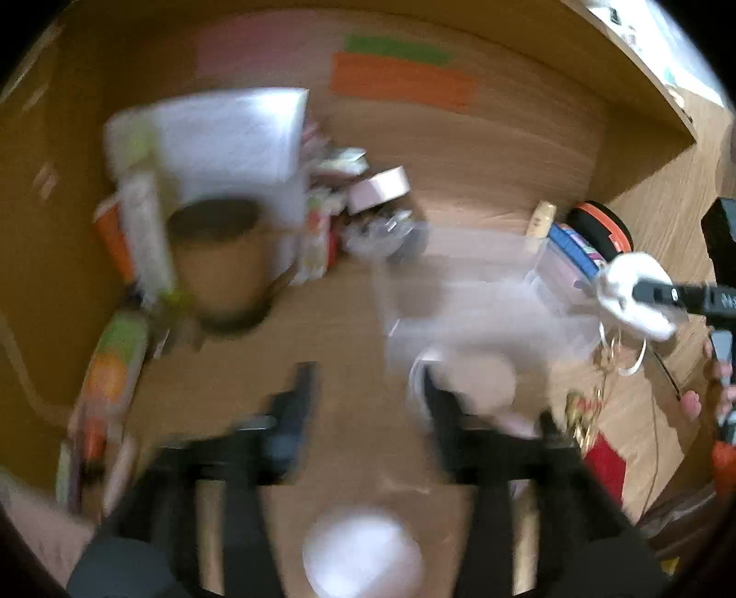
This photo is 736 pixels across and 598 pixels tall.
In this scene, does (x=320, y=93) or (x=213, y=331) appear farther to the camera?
(x=320, y=93)

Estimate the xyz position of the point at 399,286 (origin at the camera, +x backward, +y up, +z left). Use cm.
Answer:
(-34.8, 1.4, -3.9)

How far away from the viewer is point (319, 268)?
338mm

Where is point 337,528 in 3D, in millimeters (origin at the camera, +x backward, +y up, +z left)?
(-141, -153, 20)

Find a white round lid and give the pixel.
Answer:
[363, 552]

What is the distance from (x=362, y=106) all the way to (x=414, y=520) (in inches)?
17.36

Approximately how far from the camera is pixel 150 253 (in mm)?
216

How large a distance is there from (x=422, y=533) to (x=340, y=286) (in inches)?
10.77

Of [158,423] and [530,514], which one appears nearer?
[530,514]

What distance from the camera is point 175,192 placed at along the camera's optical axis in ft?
0.72

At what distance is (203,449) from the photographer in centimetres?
6.2

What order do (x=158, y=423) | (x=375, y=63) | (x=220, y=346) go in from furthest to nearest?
(x=375, y=63), (x=220, y=346), (x=158, y=423)

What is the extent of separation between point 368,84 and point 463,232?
0.762 ft

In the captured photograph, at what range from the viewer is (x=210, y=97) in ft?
0.51

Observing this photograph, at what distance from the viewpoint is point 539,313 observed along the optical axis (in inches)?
13.16

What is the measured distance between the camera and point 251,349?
0.824ft

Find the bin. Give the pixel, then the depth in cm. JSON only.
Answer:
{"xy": [460, 294], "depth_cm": 34.7}

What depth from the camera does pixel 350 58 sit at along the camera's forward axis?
0.872ft

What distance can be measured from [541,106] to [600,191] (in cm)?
22.6
